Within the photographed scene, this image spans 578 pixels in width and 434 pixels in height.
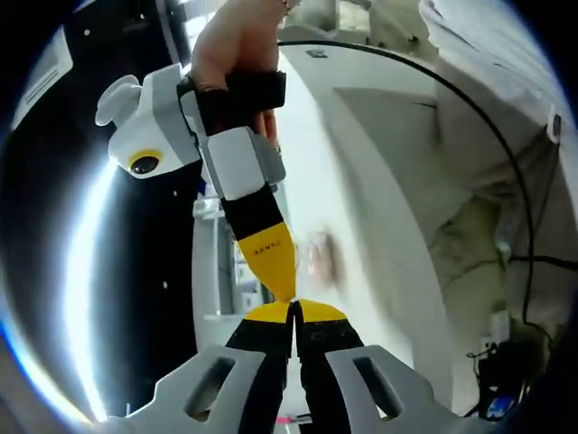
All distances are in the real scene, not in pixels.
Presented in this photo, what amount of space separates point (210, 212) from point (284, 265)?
325.2 cm

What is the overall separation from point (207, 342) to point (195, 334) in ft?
0.855

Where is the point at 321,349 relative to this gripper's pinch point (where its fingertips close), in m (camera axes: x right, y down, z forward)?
(0.014, 0.001, -0.062)

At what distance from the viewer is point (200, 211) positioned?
3.098 metres

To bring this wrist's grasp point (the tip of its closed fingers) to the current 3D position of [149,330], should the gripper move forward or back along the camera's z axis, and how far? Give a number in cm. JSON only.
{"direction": "forward", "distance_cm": 155.8}

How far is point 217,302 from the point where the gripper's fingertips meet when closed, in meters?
2.575

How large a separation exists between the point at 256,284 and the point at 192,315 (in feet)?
5.108

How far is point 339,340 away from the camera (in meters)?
0.068

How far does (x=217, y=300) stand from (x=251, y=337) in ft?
8.604

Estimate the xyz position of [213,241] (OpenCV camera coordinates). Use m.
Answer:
(-1.511, 0.465, 3.434)

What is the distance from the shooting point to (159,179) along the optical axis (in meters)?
2.772

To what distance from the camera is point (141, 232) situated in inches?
84.45

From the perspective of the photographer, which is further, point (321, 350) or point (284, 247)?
point (284, 247)

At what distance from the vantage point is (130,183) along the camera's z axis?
203.5 centimetres

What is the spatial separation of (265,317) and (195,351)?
139.57 inches

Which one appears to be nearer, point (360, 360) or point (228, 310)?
point (360, 360)

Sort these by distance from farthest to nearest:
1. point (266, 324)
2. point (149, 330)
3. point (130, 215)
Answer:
point (130, 215) > point (149, 330) > point (266, 324)

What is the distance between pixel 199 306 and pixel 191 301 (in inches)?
6.97

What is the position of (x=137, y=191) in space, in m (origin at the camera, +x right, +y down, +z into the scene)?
(-2.347, -0.397, 2.187)

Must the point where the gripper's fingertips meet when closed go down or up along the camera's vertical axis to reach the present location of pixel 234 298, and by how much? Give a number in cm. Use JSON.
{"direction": "down", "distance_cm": 123.7}

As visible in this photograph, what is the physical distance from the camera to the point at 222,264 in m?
2.747

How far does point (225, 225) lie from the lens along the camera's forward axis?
3231 mm

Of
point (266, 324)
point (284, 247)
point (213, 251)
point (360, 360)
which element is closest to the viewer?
point (360, 360)

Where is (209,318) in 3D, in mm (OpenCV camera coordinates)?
(-1089, 1331, 2105)

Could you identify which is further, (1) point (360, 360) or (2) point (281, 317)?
(2) point (281, 317)

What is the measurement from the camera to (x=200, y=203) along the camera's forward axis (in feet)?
10.522

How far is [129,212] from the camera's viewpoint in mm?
1962
